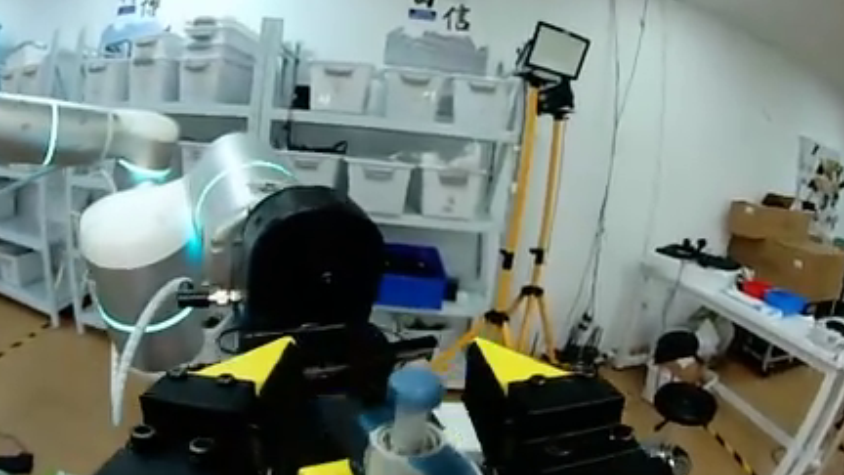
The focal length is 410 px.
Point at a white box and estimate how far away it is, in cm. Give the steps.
Location: (379, 182)
Endpoints: (348, 184), (406, 189)
Size in the image = sqrt((406 - 348)^2 + (189 - 184)^2) = 58 px
True size: about 24.9 cm
Depth = focal length * true size / size in the image = 410 * 24.9 / 58 = 176.0 cm
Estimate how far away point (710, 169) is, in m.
2.386
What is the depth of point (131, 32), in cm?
220.3
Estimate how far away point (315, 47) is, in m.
2.268
